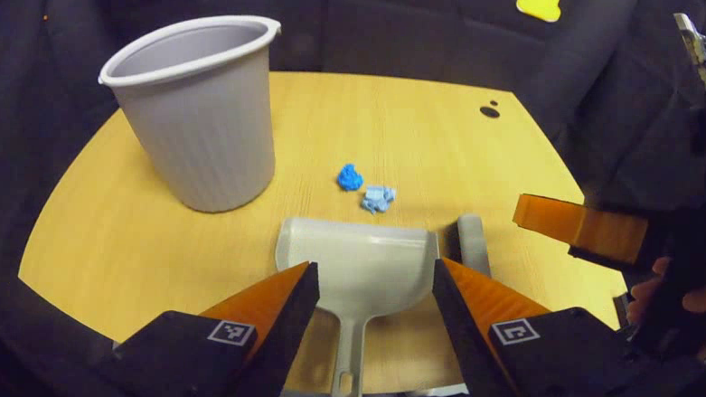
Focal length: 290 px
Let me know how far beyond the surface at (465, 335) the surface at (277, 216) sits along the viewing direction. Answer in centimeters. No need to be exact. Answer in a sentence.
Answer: I'd say 25 centimeters.
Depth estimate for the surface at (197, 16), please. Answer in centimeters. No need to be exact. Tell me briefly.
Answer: Looks like 41 centimeters.
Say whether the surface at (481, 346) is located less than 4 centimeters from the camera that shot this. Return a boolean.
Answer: false
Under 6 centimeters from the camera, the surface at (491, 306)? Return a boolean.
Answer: false
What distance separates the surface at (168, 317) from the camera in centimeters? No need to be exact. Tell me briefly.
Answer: Estimated at 8 centimeters.
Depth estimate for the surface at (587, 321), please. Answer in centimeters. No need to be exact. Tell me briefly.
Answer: 6 centimeters or so.
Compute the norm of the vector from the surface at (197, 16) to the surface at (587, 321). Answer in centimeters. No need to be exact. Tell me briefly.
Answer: Just about 70 centimeters.
